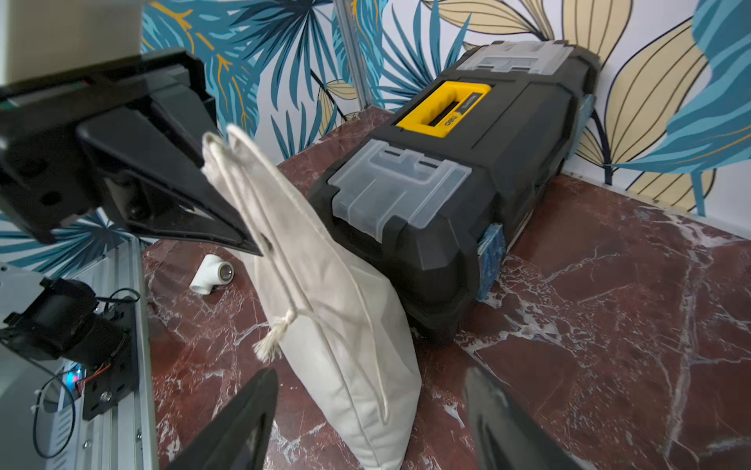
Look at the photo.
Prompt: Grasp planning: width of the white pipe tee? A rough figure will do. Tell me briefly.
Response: Close to 2 inches.

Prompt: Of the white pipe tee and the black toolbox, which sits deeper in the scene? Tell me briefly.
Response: The white pipe tee is the more distant one.

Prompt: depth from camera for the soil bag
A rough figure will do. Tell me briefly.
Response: The camera is 5 inches from the soil bag.

